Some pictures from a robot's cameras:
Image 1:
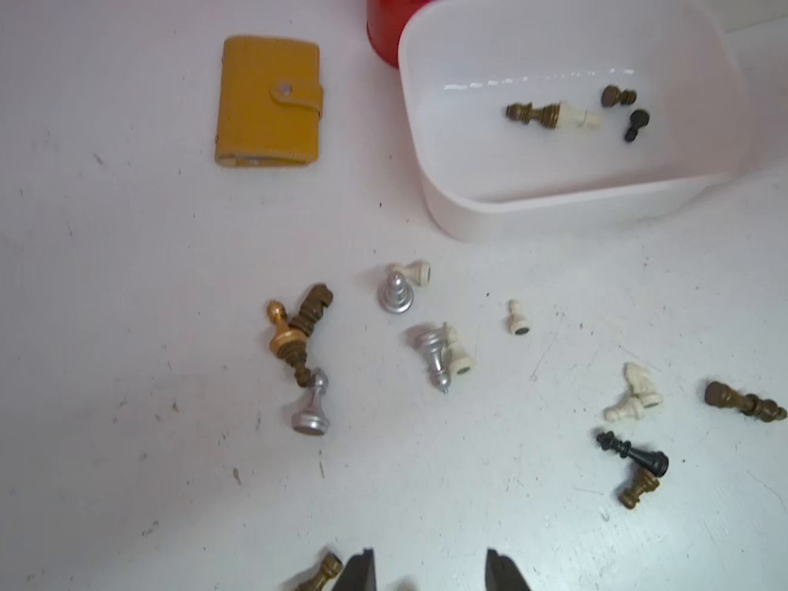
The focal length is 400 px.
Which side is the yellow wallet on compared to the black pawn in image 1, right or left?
Left.
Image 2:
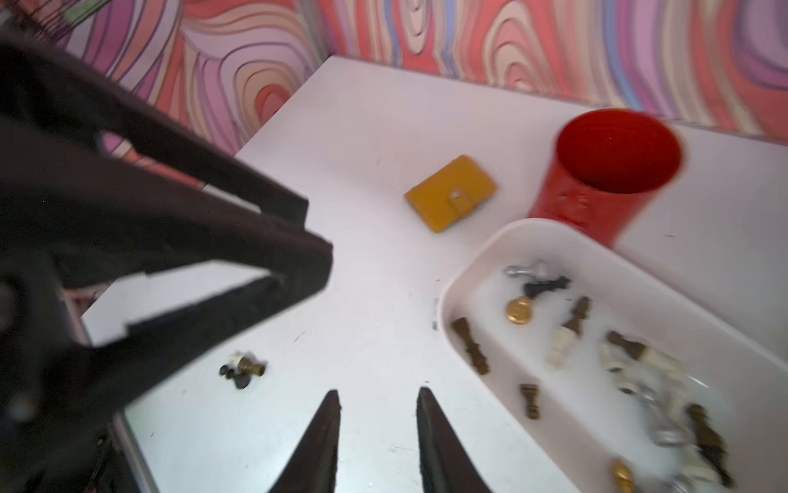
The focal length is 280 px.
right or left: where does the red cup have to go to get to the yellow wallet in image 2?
Left.
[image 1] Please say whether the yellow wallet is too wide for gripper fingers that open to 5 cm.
Yes.
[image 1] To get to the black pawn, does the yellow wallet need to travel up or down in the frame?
Down.
